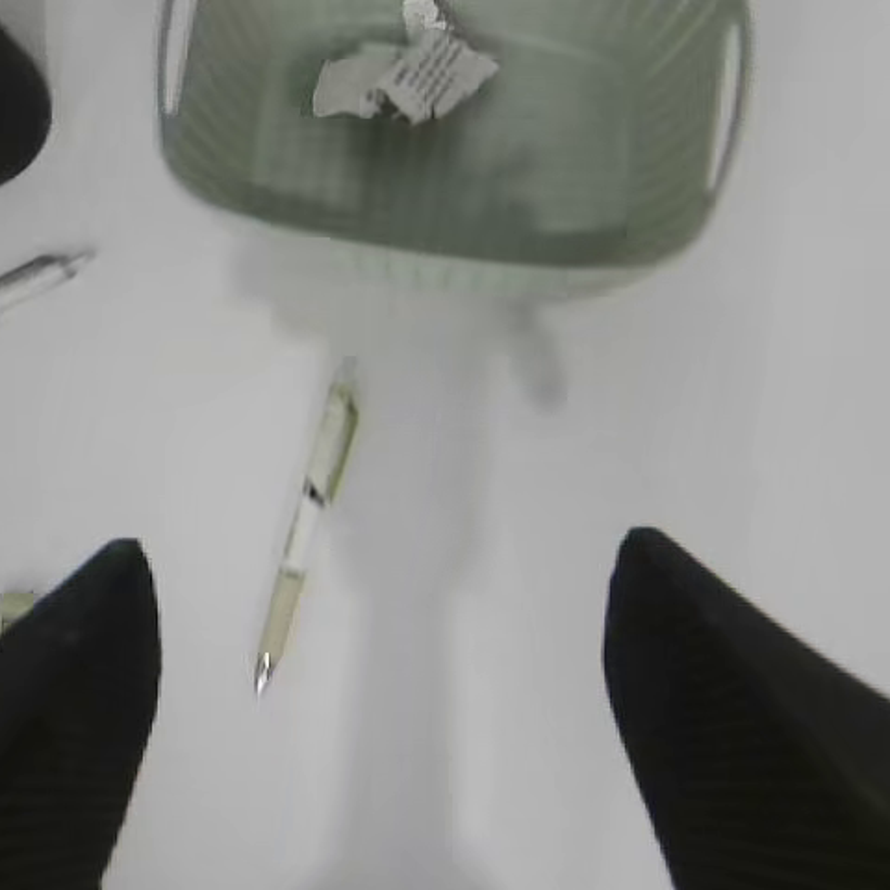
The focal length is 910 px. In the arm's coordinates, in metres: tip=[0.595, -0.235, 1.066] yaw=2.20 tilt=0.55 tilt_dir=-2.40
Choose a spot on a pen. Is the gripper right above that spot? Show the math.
Pen: pixel (338, 427)
Going straight down, the gripper lands at: (414, 542)
Gap right in the picture ≈ -0.033 m
Gap up in the picture ≈ 0.050 m
Picture right, in the arm's axes = (cos(yaw), sin(yaw)) = (cos(2.20), sin(2.20)) = (-0.589, 0.808)
Picture up, in the arm's axes = (-sin(yaw), cos(yaw)) = (-0.808, -0.589)
Move = gap right × picture right + gap up × picture up = -0.033 × (-0.589, 0.808) + 0.050 × (-0.808, -0.589) = (-0.021, -0.056) m
New position = tip + move = (0.595, -0.235) + (-0.021, -0.056) = (0.574, -0.291) m
Distance to move = √((-0.021)² + (-0.056)²) = 0.060 m
Lined up (within 0.02 m)? 0.060 ≥ 0.02, so no
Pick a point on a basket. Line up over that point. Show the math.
Basket: pixel (577, 175)
Going straight down, the gripper lands at: (414, 542)
Gap right in the picture ≈ 0.074 m
Gap up in the picture ≈ 0.163 m
Picture right, in the arm's axes = (cos(yaw), sin(yaw)) = (cos(2.20), sin(2.20)) = (-0.589, 0.808)
Picture up, in the arm's axes = (-sin(yaw), cos(yaw)) = (-0.808, -0.589)
Move = gap right × picture right + gap up × picture up = 0.074 × (-0.589, 0.808) + 0.163 × (-0.808, -0.589) = (-0.175, -0.036) m
New position = tip + move = (0.595, -0.235) + (-0.175, -0.036) = (0.420, -0.271) m
Distance to move = √((-0.175)² + (-0.036)²) = 0.179 m
Lined up before the move (within 0.02 m)? 0.179 ≥ 0.02, so no
